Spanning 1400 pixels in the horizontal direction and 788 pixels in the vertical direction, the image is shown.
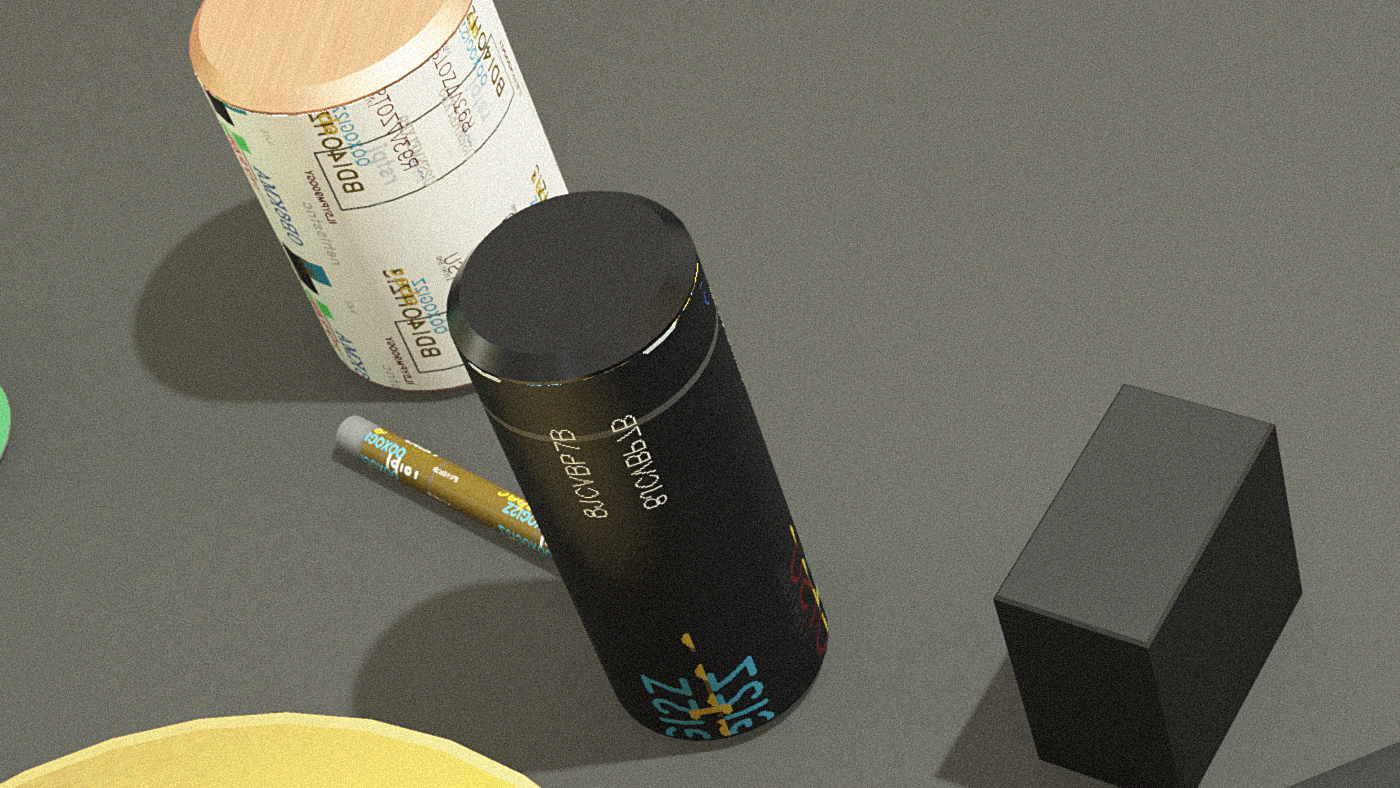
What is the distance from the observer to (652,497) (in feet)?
2.013

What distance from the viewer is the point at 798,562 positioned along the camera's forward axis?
2.179 feet

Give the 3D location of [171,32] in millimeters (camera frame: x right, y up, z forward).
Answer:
(-163, 111, 910)

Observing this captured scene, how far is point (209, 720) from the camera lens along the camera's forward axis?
26.10 inches

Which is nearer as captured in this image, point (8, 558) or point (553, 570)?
point (553, 570)

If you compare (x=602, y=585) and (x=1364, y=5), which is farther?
(x=1364, y=5)

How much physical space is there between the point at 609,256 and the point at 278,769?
14.9cm

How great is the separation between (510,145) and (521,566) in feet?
0.344

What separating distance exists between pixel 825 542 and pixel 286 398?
16.5 centimetres

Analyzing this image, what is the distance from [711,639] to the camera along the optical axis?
650 mm

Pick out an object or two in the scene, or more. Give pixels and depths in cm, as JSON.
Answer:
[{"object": "pen", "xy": [441, 481], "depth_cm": 74.3}, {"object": "can", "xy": [377, 158], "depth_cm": 71.1}]

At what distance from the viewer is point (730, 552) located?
0.635 m

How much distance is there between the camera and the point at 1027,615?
610 mm

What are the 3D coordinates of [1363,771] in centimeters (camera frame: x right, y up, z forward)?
(12.4, -7.0, 55.2)

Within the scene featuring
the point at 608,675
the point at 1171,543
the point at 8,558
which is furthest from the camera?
the point at 8,558

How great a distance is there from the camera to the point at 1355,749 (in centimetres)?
63.7

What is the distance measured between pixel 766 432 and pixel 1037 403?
0.224 feet

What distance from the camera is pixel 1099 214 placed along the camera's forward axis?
2.497 feet
